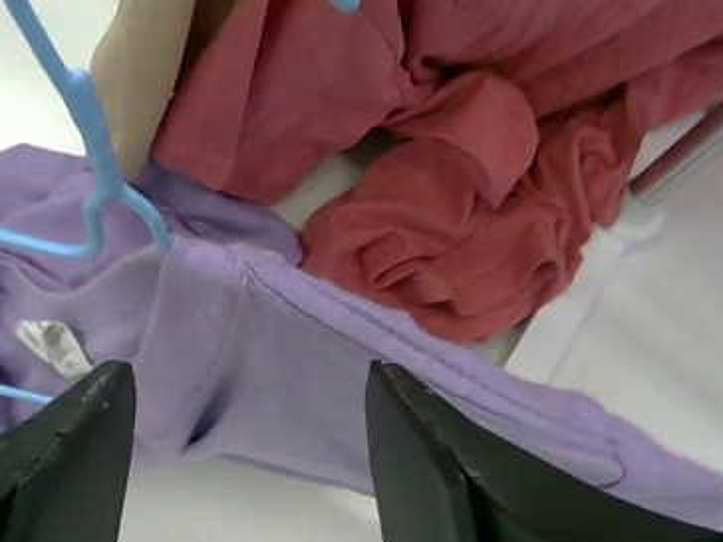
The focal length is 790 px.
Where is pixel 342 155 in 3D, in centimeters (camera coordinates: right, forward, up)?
(-1.5, 56.3, 8.2)

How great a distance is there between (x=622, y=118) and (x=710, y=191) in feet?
0.429

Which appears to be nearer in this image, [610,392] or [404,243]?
[404,243]

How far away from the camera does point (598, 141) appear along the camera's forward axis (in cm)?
55.1

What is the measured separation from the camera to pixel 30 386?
15.97 inches

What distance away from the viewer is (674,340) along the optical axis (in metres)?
0.595

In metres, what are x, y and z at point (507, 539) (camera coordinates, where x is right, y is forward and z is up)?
(0.012, 0.068, -0.023)

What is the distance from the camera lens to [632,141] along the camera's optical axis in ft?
1.852

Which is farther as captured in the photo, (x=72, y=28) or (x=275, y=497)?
(x=72, y=28)

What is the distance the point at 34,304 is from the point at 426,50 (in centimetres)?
25.7

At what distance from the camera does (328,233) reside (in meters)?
0.496

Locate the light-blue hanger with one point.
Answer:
[92, 92]

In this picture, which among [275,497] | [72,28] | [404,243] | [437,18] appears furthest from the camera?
[72,28]

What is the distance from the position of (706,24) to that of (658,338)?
0.215 metres

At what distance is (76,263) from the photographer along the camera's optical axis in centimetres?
43.7

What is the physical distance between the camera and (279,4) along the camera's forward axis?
1.119 feet

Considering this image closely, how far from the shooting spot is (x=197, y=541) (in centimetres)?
44.6

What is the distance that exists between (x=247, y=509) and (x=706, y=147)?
1.162 ft
